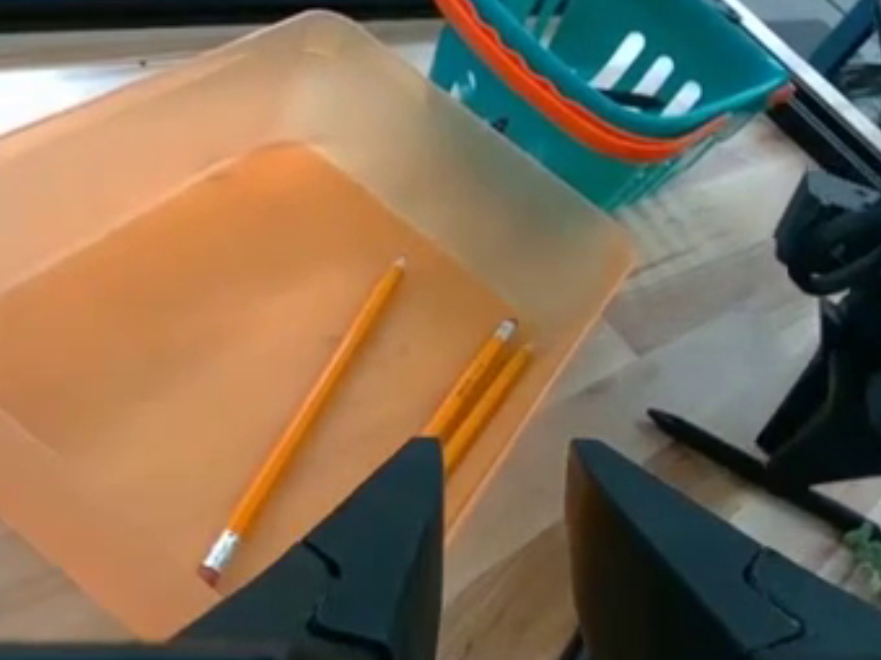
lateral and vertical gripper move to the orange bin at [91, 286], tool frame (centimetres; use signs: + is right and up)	-14.3, -3.5
